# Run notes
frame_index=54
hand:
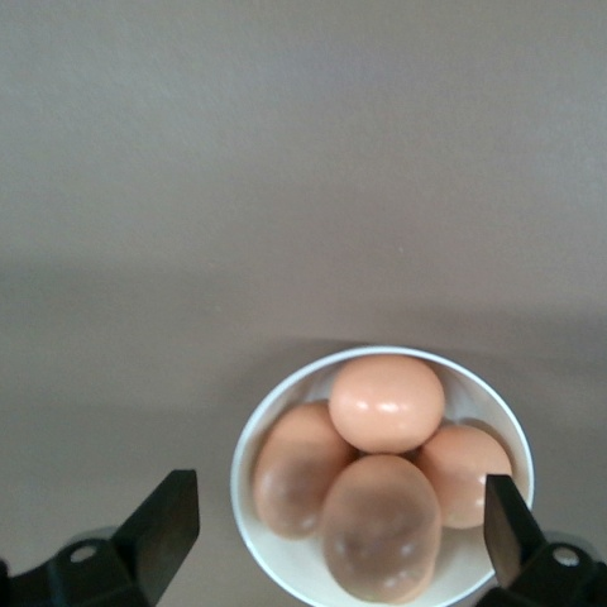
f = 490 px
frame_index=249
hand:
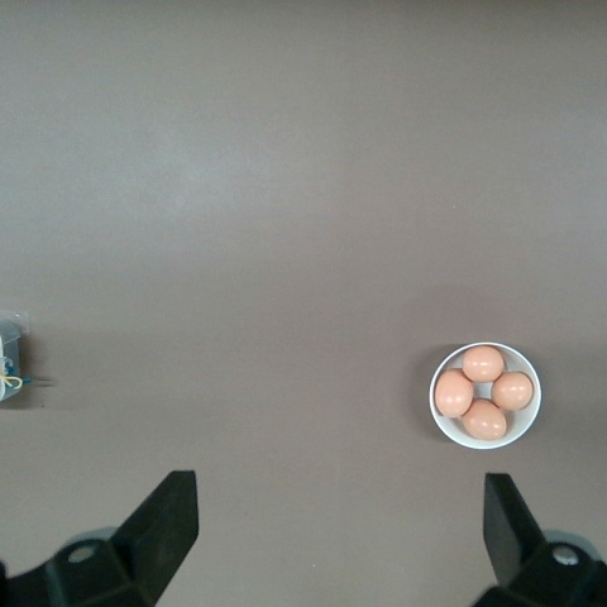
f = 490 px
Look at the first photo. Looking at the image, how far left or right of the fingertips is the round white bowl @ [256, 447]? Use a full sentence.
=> The left/right gap between the gripper fingers and the round white bowl @ [256, 447] measures 3.8 cm to the left.
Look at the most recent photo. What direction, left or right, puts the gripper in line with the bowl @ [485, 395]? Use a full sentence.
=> The lateral correction needed for the bowl @ [485, 395] is to the right.
